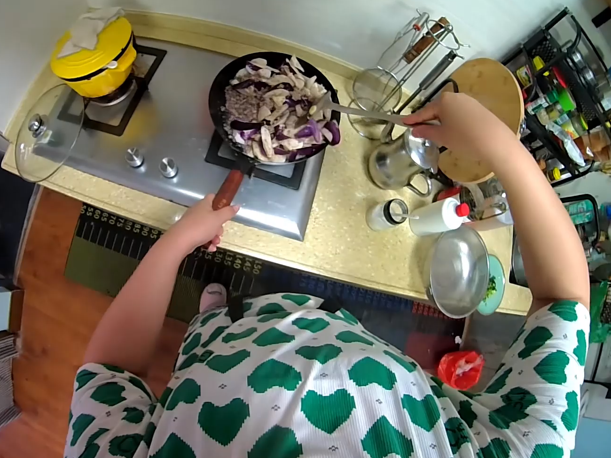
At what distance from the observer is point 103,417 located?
18.7cm

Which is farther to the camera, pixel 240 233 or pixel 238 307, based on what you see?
pixel 240 233

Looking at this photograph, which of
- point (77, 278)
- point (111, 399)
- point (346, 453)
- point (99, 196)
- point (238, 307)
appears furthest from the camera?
point (77, 278)

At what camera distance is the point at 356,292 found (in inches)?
62.53

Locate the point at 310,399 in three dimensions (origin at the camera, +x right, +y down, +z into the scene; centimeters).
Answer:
(0.8, 15.6, 23.2)

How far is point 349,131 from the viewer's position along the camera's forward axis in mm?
764

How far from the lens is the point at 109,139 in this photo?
1.931 feet

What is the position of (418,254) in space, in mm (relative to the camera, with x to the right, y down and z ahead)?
(314, 74, 763)

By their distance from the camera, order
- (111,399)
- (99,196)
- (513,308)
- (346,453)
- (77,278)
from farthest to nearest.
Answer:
(77,278) → (513,308) → (99,196) → (111,399) → (346,453)

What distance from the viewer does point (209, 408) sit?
0.212 meters

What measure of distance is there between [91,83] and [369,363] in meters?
0.705

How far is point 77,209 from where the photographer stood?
3.984 feet

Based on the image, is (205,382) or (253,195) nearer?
(205,382)

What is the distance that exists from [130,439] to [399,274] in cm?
69.9

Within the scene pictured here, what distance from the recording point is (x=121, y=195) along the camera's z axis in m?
0.568

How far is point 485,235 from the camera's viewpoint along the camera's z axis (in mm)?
877

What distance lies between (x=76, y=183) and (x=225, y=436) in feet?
2.184

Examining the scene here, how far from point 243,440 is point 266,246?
48.8cm

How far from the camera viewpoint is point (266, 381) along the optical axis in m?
0.243

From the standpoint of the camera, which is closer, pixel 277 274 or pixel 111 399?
pixel 111 399

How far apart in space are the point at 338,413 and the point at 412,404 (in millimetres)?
73

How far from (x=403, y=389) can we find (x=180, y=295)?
4.314 feet

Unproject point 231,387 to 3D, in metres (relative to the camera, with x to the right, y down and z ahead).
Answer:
(-0.063, 0.148, 0.233)
